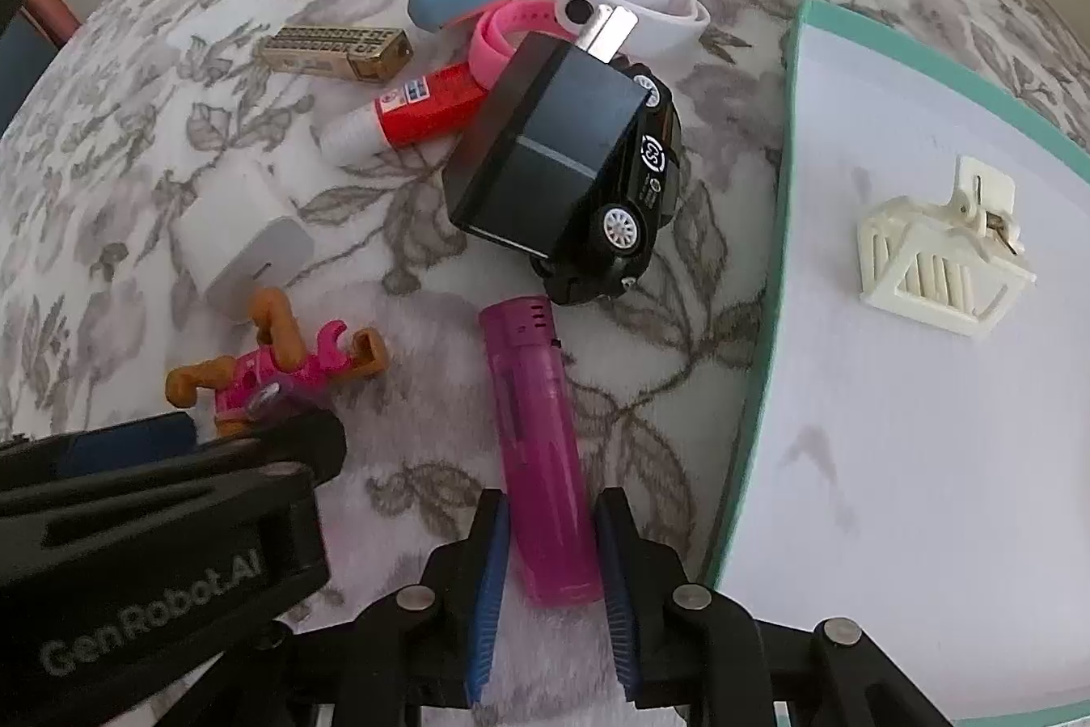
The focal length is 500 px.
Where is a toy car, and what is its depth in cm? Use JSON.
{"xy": [620, 240], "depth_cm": 11.4}
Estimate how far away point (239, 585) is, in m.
0.05
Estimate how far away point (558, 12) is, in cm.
13.4
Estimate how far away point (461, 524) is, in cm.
12.9
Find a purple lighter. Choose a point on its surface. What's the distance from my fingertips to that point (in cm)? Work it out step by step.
Where the fingertips would meet: pixel (551, 510), depth ≈ 12.9 cm
Purple lighter: pixel (539, 435), depth ≈ 12.2 cm
Forward = object depth - fingertip depth = 12.2 - 12.9 = -0.7 cm
Right of the fingertips ≈ -0.3 cm
Down from the fingertips ≈ -2.1 cm
Straight-line distance = √(forward² + right² + down²) = √((-0.7)² + (-0.3)² + (-2.1)²) = 2.2 cm
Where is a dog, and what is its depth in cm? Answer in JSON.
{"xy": [272, 369], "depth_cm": 11.8}
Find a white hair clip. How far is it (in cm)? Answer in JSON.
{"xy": [944, 255], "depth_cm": 10.0}
